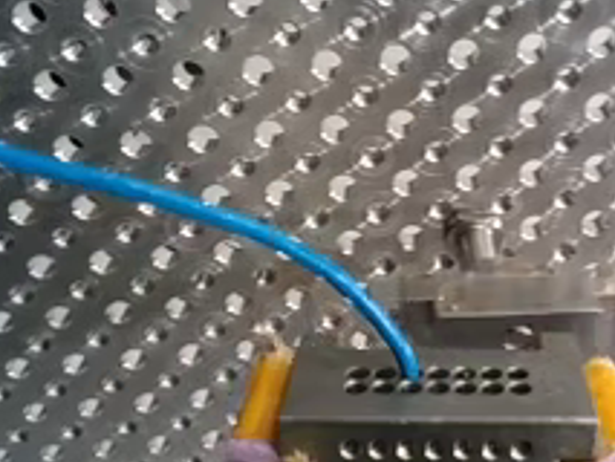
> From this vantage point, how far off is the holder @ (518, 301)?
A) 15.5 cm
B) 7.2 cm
A
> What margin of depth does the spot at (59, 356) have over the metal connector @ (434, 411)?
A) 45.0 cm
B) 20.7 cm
B
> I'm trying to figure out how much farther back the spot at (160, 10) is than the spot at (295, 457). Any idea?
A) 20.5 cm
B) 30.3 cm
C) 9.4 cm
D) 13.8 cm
D
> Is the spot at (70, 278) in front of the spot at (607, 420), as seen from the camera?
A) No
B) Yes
A
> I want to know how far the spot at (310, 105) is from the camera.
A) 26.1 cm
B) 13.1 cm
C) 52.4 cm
A
